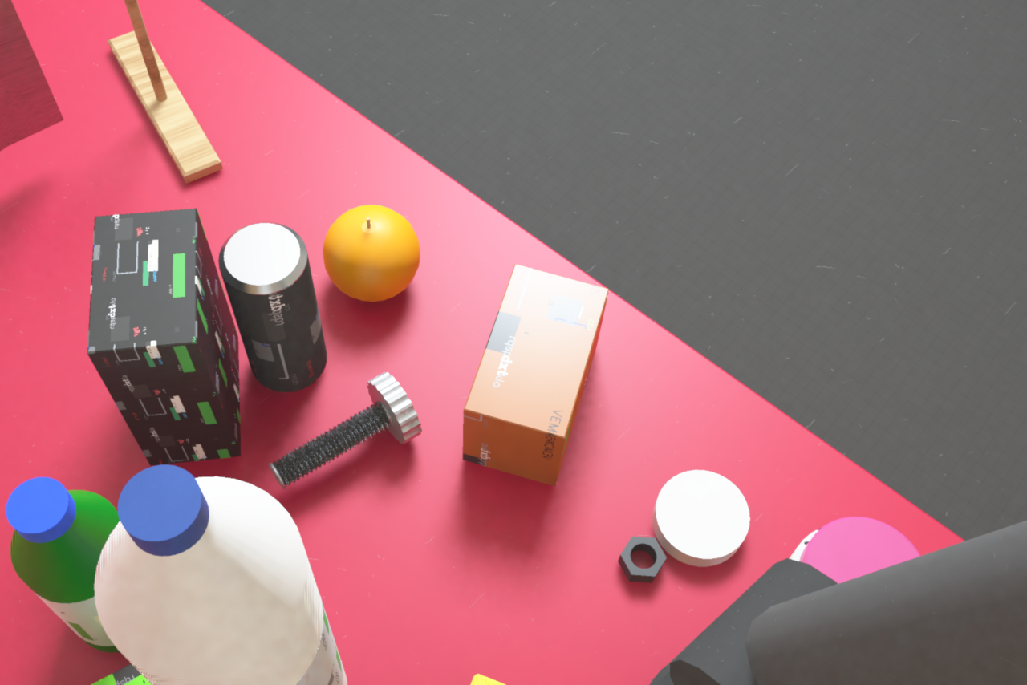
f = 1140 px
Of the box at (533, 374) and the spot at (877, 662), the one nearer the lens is the spot at (877, 662).
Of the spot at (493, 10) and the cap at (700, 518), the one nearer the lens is the cap at (700, 518).
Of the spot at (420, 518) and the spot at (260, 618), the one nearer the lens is the spot at (260, 618).
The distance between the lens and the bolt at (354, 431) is 74.5 cm.
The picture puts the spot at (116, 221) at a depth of 67.0 cm.
